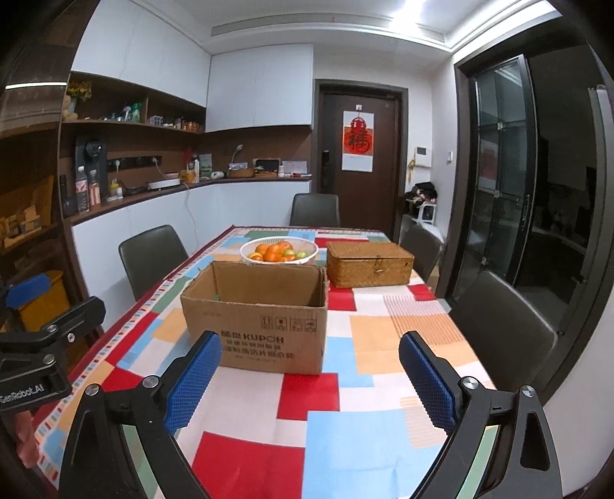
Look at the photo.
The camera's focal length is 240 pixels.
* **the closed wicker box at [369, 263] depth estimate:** 65 centimetres
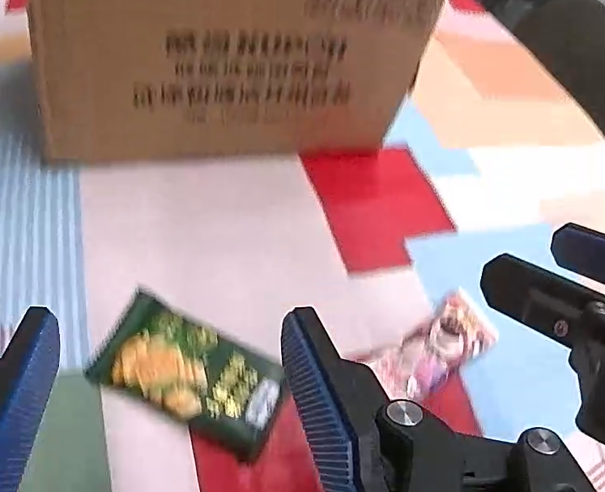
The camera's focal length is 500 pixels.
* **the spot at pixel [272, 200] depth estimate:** 30 centimetres
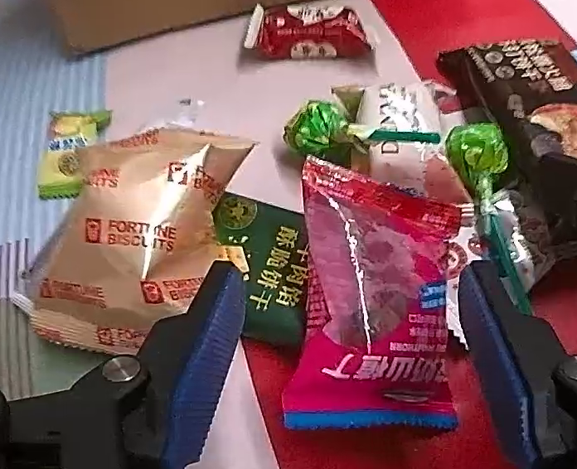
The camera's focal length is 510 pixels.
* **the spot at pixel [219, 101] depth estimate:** 21 centimetres
